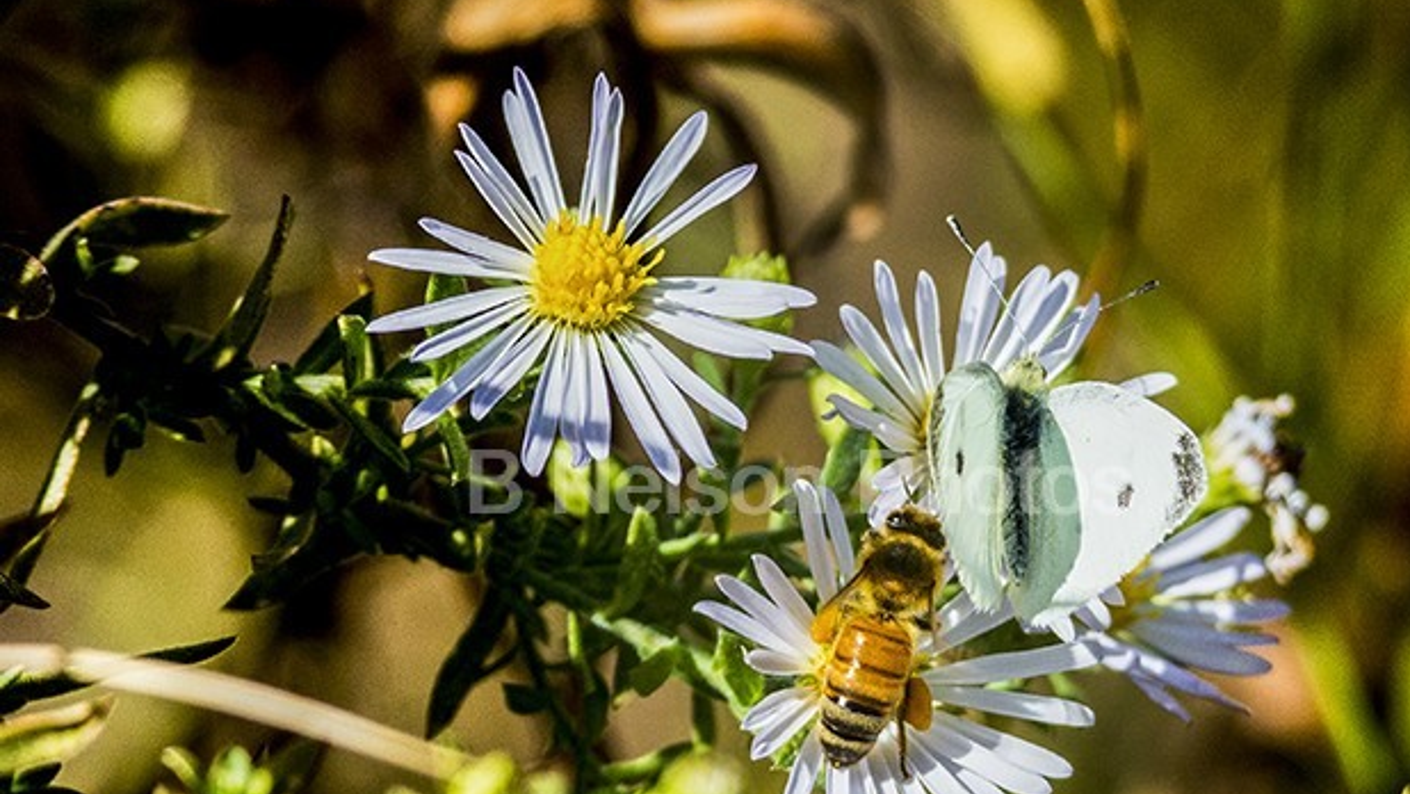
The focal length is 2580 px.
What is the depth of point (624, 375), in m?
0.136
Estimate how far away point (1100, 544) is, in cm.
13.0
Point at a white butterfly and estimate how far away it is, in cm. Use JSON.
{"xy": [1055, 484], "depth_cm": 13.3}
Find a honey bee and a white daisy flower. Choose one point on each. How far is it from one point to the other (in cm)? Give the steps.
Honey bee: at (879, 637), depth ~ 12.9 cm
White daisy flower: at (587, 295), depth ~ 13.6 cm
Offset in the image plane ~ 2.3 cm
Depth offset = 13.6 - 12.9 = 0.7 cm
Distance = sqrt(offset in the image plane**2 + depth offset**2) = sqrt(2.3**2 + 0.7**2) = 2.4 cm
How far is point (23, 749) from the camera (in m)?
0.126
